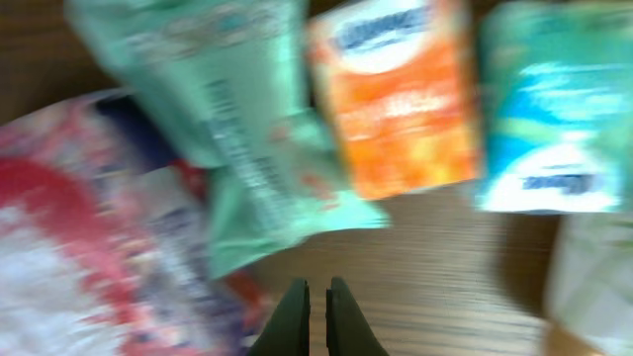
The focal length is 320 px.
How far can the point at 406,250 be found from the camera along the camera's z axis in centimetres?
16.8

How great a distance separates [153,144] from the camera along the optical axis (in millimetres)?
115

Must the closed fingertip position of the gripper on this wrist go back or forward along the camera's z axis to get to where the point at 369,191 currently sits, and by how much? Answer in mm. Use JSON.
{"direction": "forward", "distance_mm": 31}

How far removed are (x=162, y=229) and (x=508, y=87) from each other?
129 mm

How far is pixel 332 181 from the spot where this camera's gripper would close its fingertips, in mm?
45

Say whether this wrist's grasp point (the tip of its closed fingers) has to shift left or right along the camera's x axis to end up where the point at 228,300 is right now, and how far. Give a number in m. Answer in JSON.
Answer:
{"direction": "left", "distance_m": 0.035}

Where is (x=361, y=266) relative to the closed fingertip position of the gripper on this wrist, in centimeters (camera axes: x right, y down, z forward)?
(2.6, 1.4, 7.9)

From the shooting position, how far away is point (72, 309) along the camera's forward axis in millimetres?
115

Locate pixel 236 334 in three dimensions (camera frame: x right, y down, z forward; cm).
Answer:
(-3.2, 6.6, 13.3)

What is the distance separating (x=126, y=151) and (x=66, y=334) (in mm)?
74

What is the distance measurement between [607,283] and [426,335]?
9.1cm

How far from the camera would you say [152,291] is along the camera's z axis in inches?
4.58

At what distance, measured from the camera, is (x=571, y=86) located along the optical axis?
0.327 ft

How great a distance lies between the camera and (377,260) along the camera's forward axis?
0.17 m

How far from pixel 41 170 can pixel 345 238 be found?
13.0 centimetres

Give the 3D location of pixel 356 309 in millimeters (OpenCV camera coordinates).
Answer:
(10, 30, 73)

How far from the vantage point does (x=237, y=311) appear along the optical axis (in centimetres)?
13.4

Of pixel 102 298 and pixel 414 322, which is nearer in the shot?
pixel 102 298

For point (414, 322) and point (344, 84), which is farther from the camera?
point (414, 322)

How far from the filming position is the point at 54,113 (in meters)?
0.11

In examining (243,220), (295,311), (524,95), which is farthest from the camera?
(243,220)

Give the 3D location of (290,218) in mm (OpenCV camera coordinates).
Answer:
(-9, 16, 125)

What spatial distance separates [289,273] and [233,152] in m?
0.09

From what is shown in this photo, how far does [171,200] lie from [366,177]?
0.07 meters

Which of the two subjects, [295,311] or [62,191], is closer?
[295,311]

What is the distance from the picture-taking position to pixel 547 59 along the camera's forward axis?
0.10m

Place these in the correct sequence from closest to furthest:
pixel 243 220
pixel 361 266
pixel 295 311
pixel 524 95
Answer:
pixel 295 311
pixel 524 95
pixel 243 220
pixel 361 266
